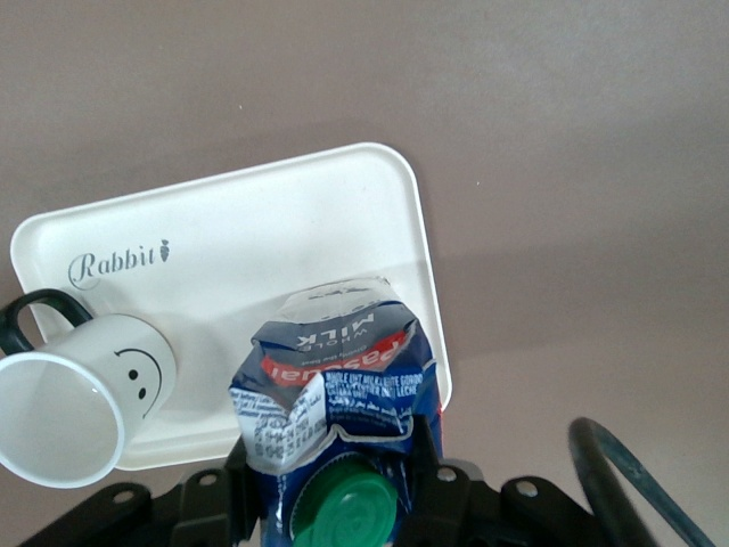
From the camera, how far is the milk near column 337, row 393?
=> Approx. 14.5 centimetres.
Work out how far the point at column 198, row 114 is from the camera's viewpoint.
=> Approx. 30.8 centimetres.
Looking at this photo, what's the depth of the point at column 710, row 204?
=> Approx. 30.9 centimetres.
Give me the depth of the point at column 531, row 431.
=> Approx. 36.0 centimetres.
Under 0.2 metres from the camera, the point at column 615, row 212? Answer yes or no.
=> No.
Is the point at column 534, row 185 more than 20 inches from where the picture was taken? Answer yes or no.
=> No.
